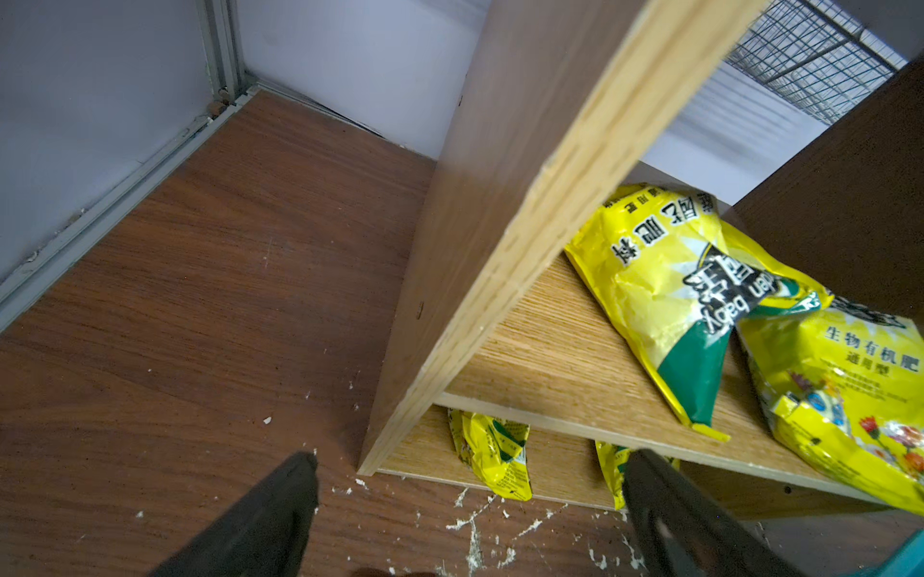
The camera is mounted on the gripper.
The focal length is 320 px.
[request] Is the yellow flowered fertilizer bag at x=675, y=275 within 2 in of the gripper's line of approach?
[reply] nope
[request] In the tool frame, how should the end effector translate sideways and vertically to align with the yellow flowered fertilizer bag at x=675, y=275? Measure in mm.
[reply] Move the gripper 99 mm to the right and 23 mm up.
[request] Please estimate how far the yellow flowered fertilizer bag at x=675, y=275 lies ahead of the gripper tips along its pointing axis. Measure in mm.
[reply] 76 mm along the approach axis.
